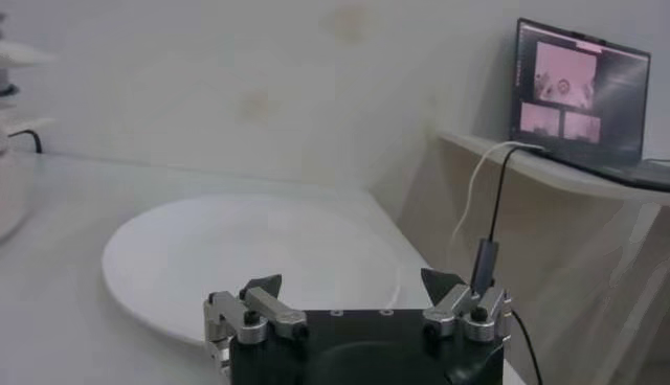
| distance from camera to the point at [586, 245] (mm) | 919 |
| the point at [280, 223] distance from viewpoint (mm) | 493 |
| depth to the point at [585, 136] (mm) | 733 |
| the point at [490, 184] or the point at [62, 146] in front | point at [62, 146] |
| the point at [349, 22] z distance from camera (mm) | 644 |
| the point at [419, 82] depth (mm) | 710 |
